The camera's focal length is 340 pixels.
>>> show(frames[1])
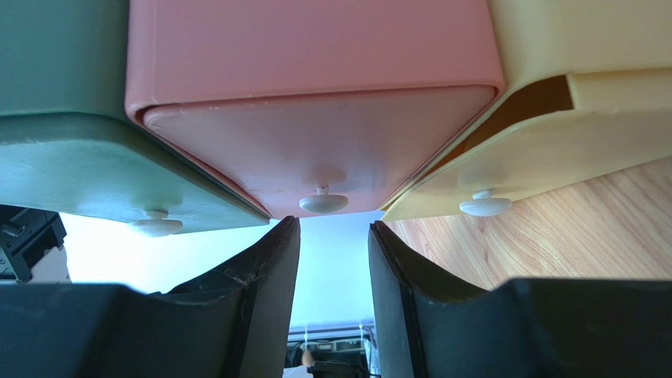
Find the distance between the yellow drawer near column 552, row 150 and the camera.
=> 8.5 cm
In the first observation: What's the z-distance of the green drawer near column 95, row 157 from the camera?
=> 6.9 cm
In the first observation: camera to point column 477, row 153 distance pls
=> 8.3 cm
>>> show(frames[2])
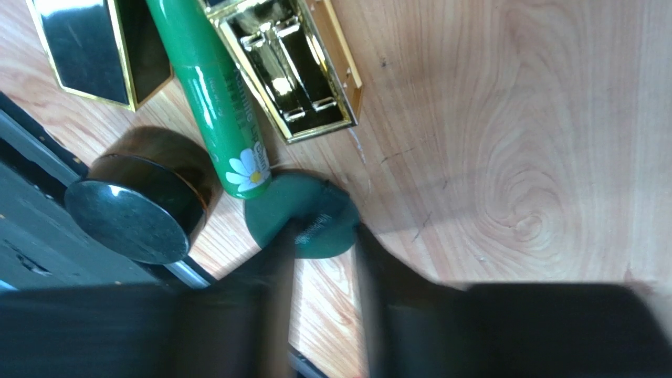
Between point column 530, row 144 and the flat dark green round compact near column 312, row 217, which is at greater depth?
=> the flat dark green round compact near column 312, row 217
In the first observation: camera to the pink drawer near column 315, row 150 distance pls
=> 8.6 cm
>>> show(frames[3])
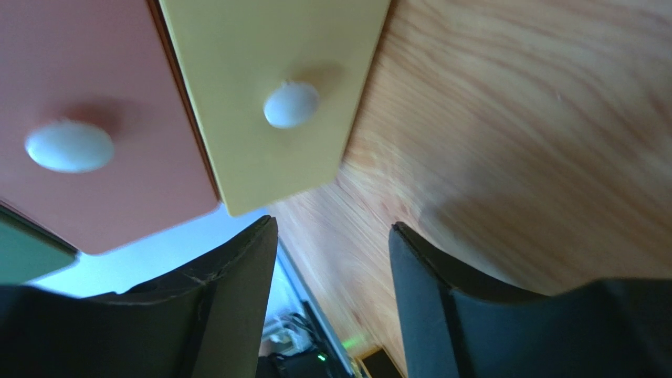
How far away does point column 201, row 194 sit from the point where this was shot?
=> 17.2 cm
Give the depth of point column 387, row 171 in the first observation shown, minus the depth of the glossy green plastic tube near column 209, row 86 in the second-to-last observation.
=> 2.1 cm
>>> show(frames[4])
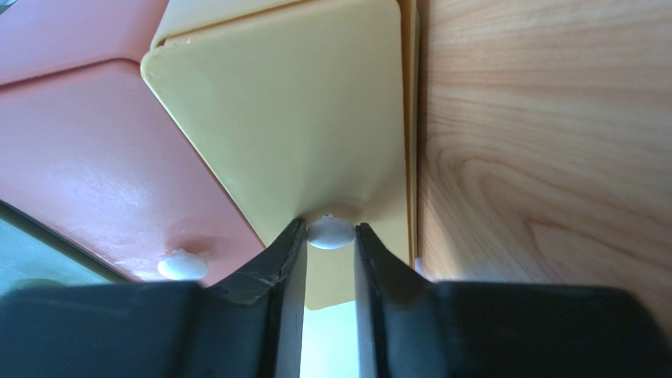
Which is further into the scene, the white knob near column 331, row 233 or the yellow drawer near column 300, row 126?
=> the white knob
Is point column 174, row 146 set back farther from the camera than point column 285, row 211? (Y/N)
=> N
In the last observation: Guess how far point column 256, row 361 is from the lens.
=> 6.3 cm
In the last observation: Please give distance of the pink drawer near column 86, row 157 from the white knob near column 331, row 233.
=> 8.7 cm
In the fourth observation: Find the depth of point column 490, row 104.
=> 6.8 cm
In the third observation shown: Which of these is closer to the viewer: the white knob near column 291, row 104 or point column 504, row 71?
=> point column 504, row 71
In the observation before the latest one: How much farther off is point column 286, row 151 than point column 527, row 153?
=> 7.6 cm
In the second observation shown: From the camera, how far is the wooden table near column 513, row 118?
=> 10.4 cm
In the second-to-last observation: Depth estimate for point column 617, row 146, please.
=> 6.9 cm
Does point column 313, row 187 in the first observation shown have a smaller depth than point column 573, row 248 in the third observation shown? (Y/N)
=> N
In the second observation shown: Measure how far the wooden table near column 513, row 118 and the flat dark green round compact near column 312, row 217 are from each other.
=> 7.8 cm
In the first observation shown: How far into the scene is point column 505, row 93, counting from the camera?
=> 6.2 cm
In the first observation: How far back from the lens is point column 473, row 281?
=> 26.3 cm
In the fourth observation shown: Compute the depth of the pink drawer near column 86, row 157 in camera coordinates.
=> 10.2 cm
